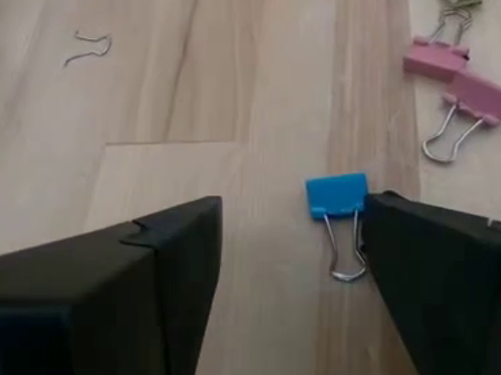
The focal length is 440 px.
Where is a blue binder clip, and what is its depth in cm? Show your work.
Pixel: (336, 192)
Edges: (335, 177), (349, 282)
Apparent size = √((349 − 335)² + (282 − 177)²) = 106 px
Actual size ≈ 2.4 cm
Distance = focal length × actual size ÷ apparent size = 440 × 2.4 ÷ 106 = 10.0 cm
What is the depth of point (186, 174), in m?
0.120
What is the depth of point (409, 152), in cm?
10.8
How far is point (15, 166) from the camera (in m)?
0.134
